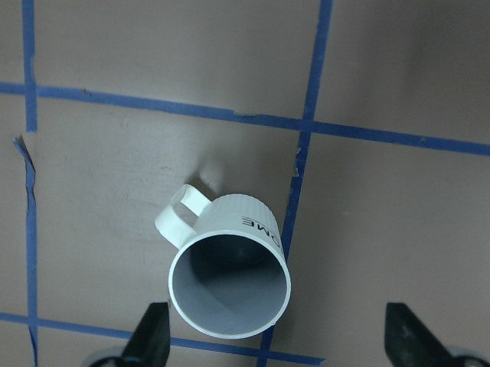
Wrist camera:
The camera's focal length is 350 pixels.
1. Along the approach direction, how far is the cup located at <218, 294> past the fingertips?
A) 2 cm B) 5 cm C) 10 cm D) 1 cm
C
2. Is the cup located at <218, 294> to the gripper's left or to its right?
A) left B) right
A
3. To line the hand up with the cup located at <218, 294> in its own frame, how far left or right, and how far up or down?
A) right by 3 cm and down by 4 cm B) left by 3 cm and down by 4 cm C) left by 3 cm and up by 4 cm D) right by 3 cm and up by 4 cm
B
